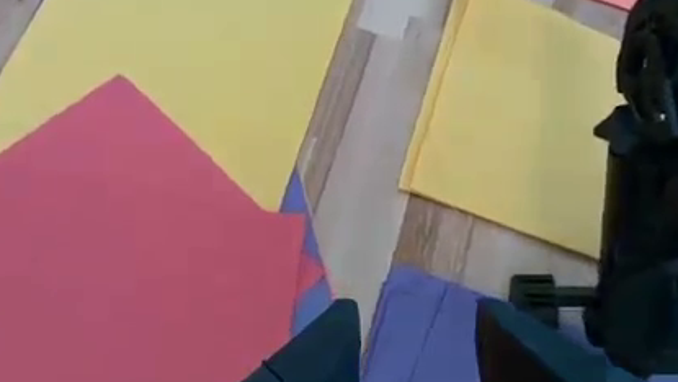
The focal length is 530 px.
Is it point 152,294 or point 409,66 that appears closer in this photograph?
point 152,294

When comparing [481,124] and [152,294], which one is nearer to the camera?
[152,294]

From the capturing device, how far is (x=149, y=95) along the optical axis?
0.442 metres

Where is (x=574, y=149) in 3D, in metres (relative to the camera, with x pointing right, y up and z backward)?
(0.217, 0.038, -0.477)

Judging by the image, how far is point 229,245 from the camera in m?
0.408

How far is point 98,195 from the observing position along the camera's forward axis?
0.408m

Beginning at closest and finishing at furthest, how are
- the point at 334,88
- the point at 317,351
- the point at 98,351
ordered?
the point at 317,351, the point at 98,351, the point at 334,88

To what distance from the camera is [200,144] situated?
1.421 feet

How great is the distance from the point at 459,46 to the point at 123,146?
306mm

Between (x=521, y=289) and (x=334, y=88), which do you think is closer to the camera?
(x=521, y=289)

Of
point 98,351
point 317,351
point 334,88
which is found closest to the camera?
point 317,351

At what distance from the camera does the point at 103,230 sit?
0.399 meters

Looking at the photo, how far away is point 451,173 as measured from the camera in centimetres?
45.2

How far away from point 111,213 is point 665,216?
1.223 ft

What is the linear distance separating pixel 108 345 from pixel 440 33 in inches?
15.14

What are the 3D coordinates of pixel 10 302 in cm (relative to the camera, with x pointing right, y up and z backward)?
(-22.7, -7.8, -37.4)

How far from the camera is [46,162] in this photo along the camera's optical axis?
411mm

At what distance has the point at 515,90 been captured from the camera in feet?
1.609

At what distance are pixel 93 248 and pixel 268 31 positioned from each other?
0.231 metres

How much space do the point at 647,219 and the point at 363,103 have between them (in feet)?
0.811

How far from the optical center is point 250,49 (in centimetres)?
46.9

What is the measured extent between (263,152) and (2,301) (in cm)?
21.2

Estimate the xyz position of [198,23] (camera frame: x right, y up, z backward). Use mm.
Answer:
(-118, 141, -470)
